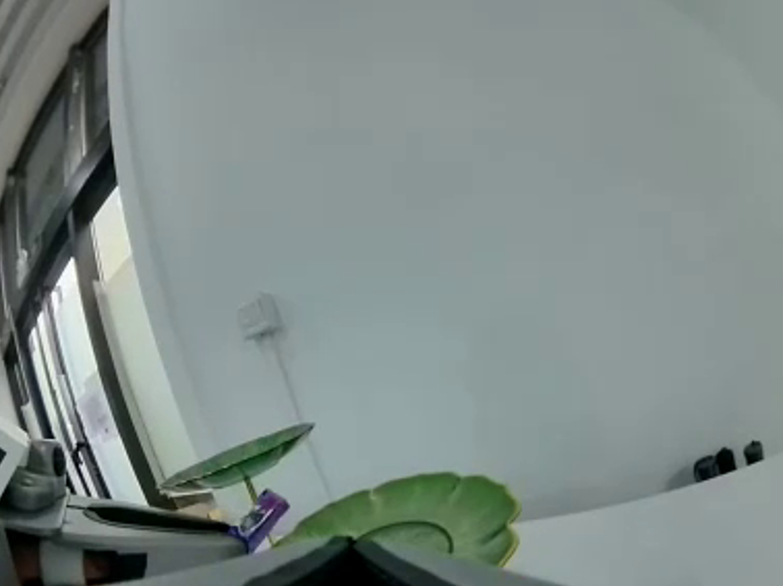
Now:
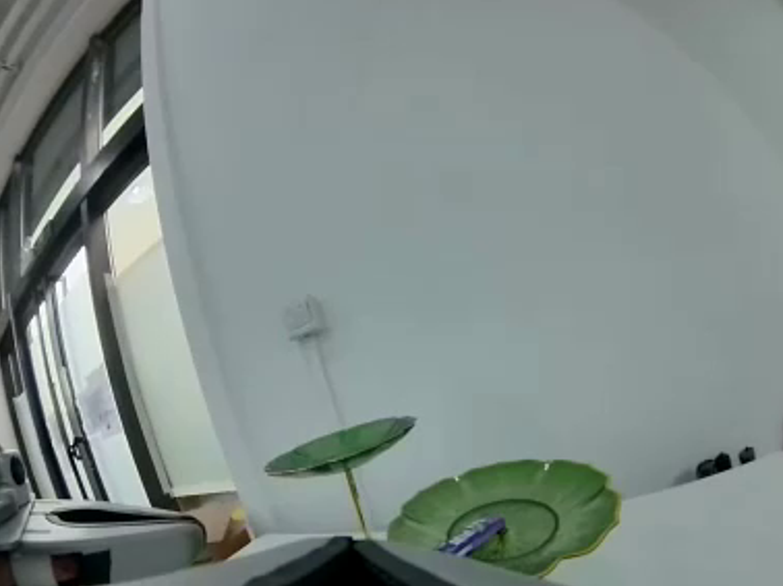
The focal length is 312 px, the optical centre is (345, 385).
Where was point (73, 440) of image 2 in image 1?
[76, 444]
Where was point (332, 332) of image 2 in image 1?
[287, 330]
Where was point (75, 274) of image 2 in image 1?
[68, 282]
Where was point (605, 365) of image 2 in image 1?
[581, 352]
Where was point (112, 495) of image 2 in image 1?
[116, 496]
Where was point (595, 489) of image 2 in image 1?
[501, 522]
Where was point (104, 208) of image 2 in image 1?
[90, 216]
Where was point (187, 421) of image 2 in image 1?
[176, 422]
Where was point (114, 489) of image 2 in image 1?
[116, 491]
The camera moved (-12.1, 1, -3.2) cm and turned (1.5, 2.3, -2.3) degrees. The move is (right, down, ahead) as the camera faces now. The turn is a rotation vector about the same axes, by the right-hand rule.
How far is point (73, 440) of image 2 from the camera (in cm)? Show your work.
Match in image 1: (76, 444)
Lens distortion: too large to triangulate
Depth by eye ~ 173.5 cm
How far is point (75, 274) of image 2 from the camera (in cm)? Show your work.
Match in image 1: (68, 282)
Lens distortion: too large to triangulate
Depth by eye ~ 158.2 cm
